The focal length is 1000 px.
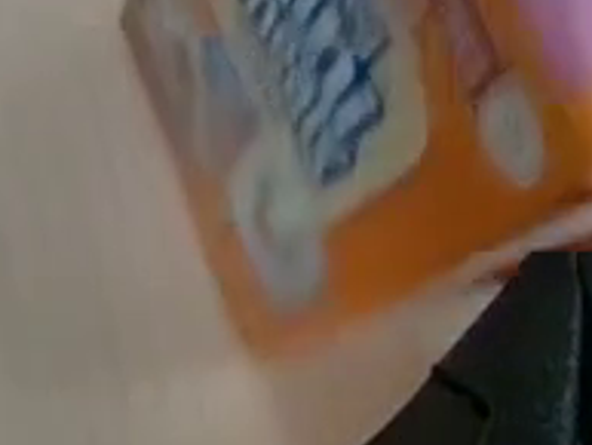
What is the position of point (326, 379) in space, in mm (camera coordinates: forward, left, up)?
(196, -7, -30)

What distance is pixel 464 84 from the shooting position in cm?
9.6

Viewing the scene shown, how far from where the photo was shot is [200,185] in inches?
7.28

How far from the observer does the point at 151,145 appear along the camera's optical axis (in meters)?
0.198

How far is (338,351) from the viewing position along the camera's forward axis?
7.78 inches

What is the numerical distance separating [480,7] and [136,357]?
4.56 inches

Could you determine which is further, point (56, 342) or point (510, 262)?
point (56, 342)

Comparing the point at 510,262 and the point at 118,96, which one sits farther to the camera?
the point at 118,96

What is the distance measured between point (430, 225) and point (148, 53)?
0.313 feet

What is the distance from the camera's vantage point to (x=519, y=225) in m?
0.095

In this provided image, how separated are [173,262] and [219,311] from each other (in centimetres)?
1.2

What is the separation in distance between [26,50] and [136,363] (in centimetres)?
6.2

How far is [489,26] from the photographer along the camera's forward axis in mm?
90

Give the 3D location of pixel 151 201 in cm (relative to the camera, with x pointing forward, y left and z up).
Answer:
(19.5, 2.6, 0.4)

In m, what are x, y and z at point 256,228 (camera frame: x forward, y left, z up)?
(0.164, 0.006, -0.001)

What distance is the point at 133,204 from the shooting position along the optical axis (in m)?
0.194

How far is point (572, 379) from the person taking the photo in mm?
74

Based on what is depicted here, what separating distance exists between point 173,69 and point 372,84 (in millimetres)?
72

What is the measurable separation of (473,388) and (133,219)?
0.422 feet

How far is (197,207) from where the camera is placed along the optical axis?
0.626ft
